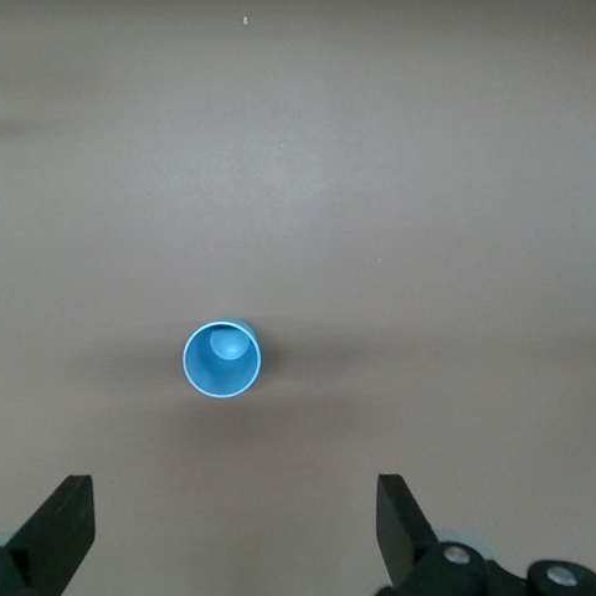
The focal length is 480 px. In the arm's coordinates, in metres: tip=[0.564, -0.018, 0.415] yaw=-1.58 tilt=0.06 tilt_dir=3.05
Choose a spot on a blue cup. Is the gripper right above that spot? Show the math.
Blue cup: pixel (222, 350)
Where the gripper would land: (260, 303)
Gap right in the picture ≈ -0.047 m
Gap up in the picture ≈ -0.057 m
Picture right, in the arm's axes = (cos(yaw), sin(yaw)) = (cos(-1.58), sin(-1.58)) = (-0.009, -1.000)
Picture up, in the arm's axes = (-sin(yaw), cos(yaw)) = (1.000, -0.009)
Move = gap right × picture right + gap up × picture up = -0.047 × (-0.009, -1.000) + (-0.057) × (1.000, -0.009) = (-0.057, 0.048) m
New position = tip + move = (0.564, -0.018) + (-0.057, 0.048) = (0.507, 0.030) m
Distance to move = √((-0.057)² + 0.048²) = 0.075 m
Lined up (within 0.02 m)? 0.075 ≥ 0.02, so no
